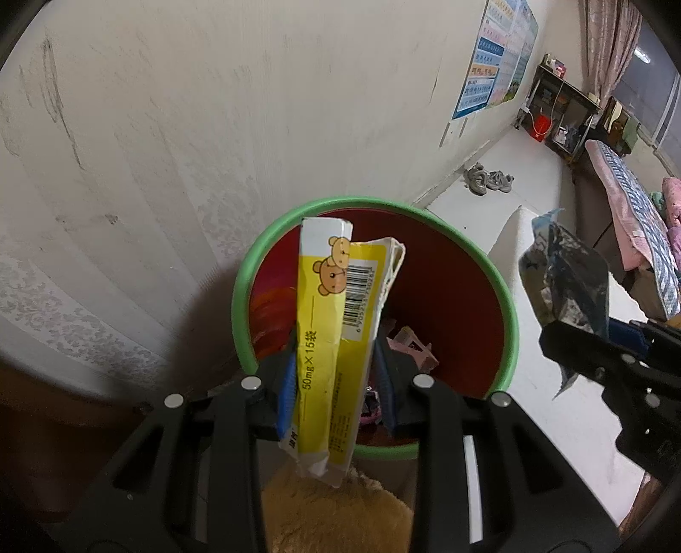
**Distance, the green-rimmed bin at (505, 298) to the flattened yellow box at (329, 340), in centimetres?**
19.0 centimetres.

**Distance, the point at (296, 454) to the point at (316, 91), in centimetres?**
33.9 centimetres.

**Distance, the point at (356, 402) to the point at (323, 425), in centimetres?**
1.7 centimetres.

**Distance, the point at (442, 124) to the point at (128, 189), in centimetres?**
71.2 centimetres.

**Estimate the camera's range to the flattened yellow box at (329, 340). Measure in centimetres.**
9.8 centimetres.

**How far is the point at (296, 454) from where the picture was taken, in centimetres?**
9.4 centimetres.

